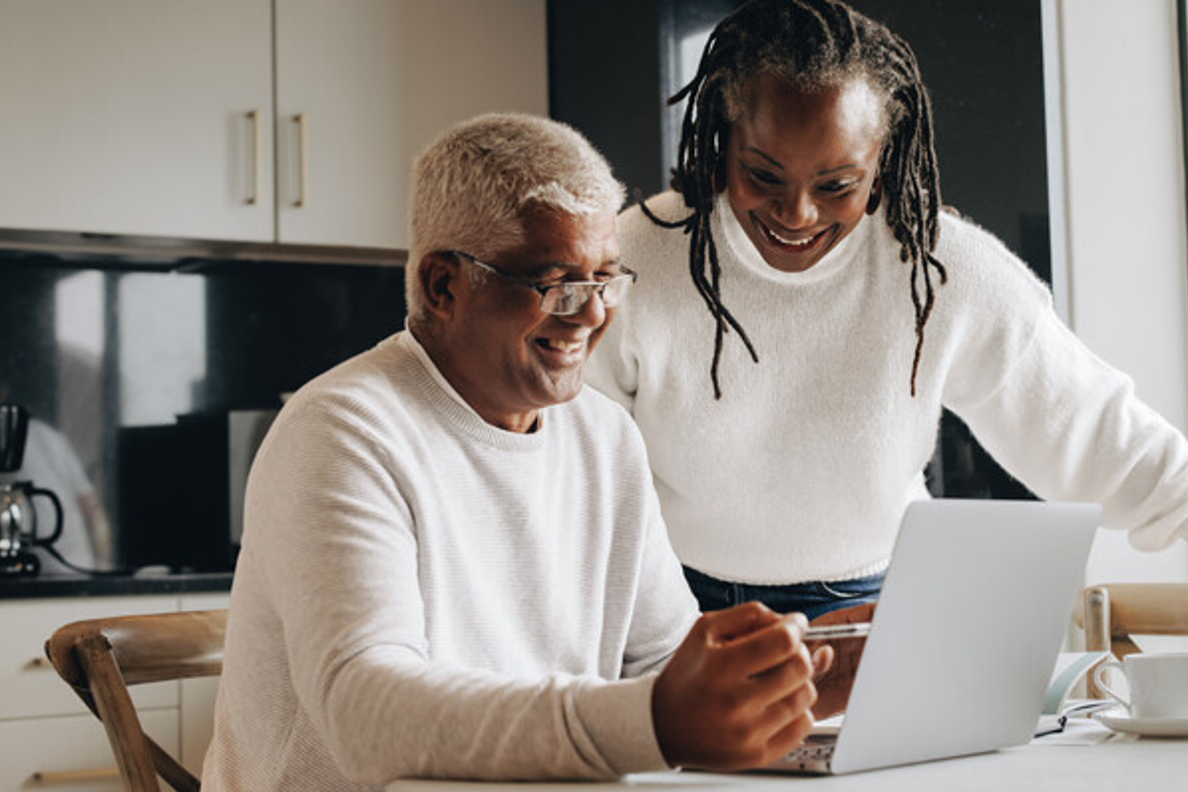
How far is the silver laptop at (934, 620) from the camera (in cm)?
105.4
